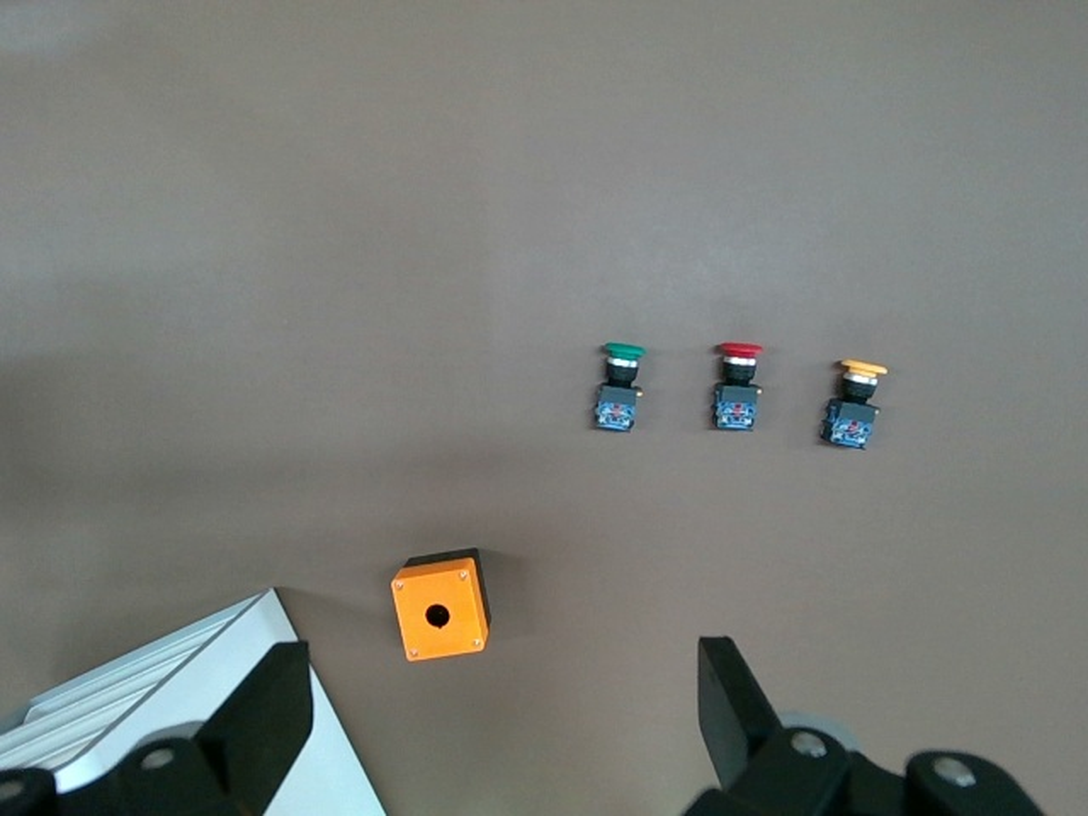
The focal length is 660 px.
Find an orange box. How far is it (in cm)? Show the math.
Position in the image: (439, 595)
Edge pixels: (397, 612), (484, 598)
Span in the image = sqrt((484 - 397)^2 + (612 - 598)^2) = 88 px
Actual span: about 7.9 cm
Distance = focal length * actual span / span in the image = 660 * 7.9 / 88 = 59.2 cm
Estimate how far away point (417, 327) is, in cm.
62.7
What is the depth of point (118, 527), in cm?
65.9
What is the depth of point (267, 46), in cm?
60.3
